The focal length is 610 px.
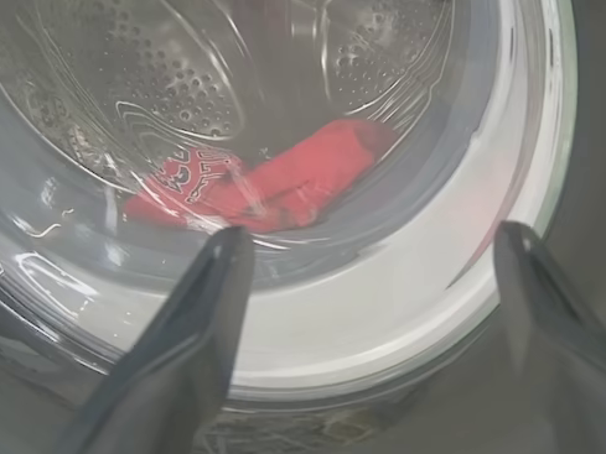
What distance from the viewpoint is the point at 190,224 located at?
1.382 ft

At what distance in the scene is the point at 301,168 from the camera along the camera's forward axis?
0.409 meters

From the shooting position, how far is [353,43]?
35.6cm

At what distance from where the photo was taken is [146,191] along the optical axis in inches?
16.38

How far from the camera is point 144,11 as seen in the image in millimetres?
361

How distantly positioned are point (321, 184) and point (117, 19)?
16.3cm

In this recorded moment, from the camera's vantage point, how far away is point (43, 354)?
365mm

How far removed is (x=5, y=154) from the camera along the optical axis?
0.368 meters

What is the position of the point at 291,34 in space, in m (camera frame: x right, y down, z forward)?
(-0.006, -0.117, 0.362)

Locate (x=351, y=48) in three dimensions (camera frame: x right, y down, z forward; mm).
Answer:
(30, -108, 358)

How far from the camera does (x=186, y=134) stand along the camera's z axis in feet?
1.330

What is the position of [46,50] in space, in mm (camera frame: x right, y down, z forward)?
(-150, -104, 364)

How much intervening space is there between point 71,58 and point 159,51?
0.052 metres

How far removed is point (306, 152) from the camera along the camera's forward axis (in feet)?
1.327
